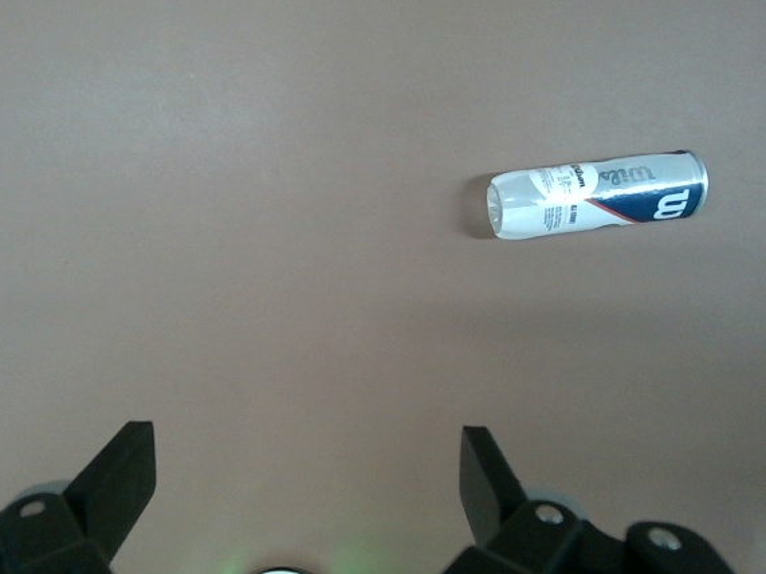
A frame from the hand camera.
Q1. Could you tell me how long the white-and-blue ball can is in the real world? Measure in cm.
A1. around 22.2 cm

Q2. Compute the depth of the white-and-blue ball can in camera coordinates. Measure in cm.
A2. around 53.8 cm

Q3. check: width of the white-and-blue ball can < 4 cm?
A3. no

